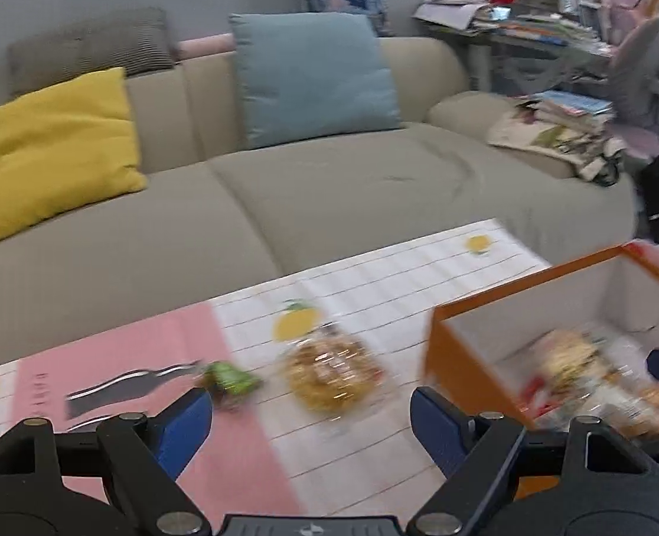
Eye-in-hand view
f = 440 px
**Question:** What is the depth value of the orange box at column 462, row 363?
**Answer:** 0.331m

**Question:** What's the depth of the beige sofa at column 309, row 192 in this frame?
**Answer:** 0.864m

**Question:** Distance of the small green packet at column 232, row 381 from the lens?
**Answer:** 0.425m

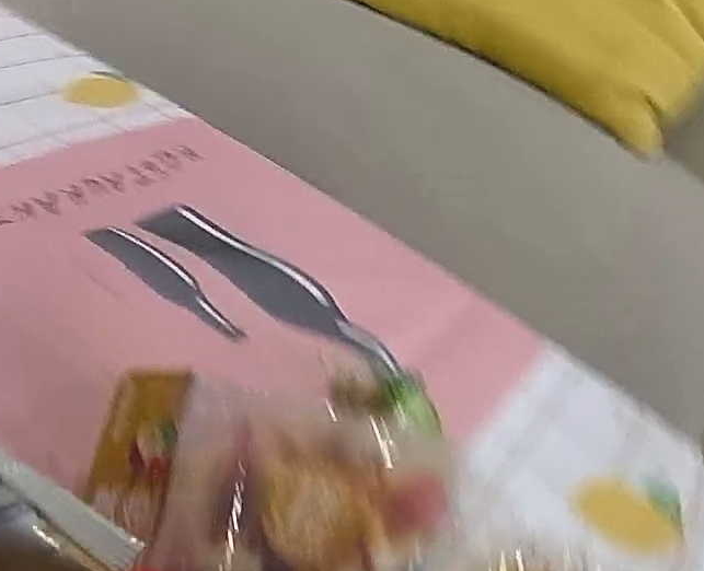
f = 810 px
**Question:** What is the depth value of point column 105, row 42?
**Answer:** 0.654m

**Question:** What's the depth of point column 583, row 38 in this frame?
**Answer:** 0.906m

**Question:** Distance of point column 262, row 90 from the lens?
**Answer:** 0.660m

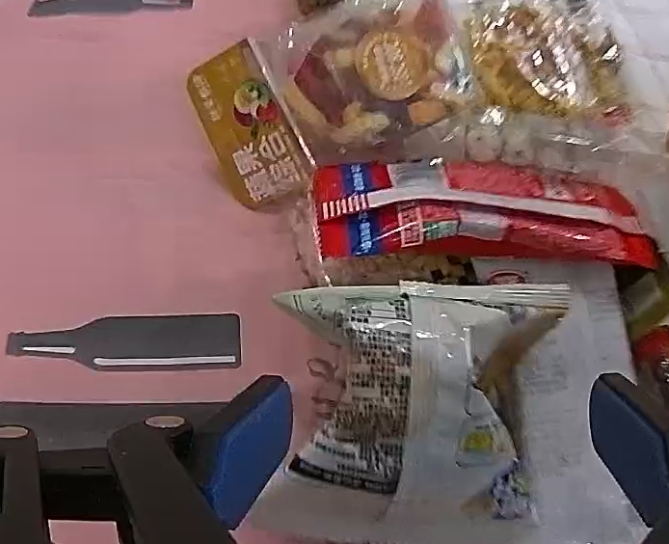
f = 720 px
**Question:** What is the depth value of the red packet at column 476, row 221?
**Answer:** 0.272m

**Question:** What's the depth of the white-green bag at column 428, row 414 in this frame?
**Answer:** 0.214m

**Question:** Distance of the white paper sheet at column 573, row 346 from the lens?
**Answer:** 0.273m

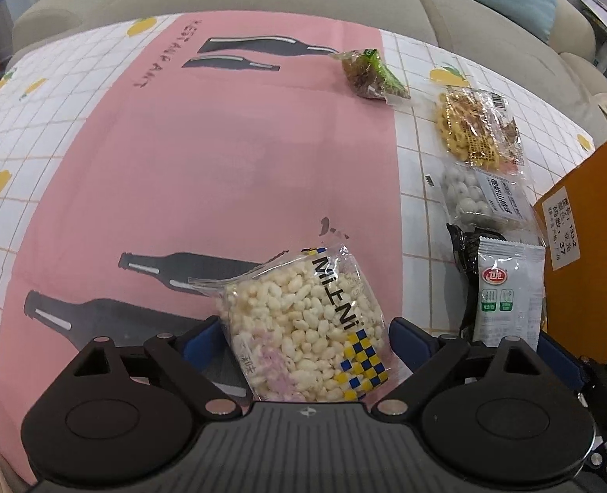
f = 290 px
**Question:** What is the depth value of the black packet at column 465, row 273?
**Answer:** 0.165m

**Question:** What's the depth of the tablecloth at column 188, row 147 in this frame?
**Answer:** 0.203m

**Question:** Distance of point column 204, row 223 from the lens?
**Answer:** 0.180m

